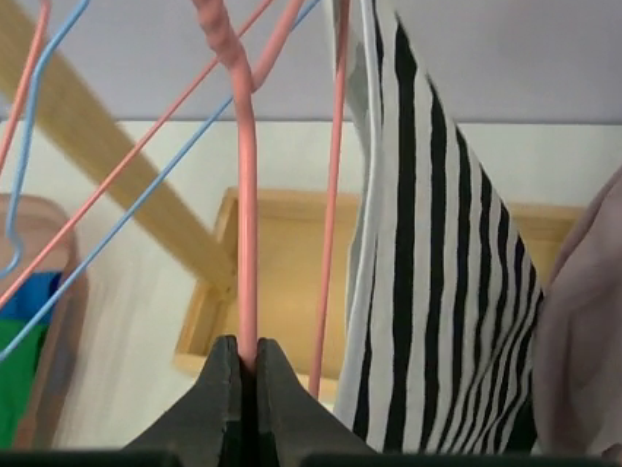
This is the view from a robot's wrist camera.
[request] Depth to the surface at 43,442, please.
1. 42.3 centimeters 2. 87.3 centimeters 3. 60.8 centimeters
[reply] 3
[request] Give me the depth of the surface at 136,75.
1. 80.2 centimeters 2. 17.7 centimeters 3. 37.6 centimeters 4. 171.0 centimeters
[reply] 1
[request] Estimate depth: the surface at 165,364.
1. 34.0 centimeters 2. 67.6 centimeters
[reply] 2
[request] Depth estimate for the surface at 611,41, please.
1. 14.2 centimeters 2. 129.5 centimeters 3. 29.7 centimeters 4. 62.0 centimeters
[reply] 4
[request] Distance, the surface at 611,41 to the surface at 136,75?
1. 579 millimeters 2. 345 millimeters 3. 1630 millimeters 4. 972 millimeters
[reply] 1
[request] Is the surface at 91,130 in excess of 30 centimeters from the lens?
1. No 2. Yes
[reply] 2
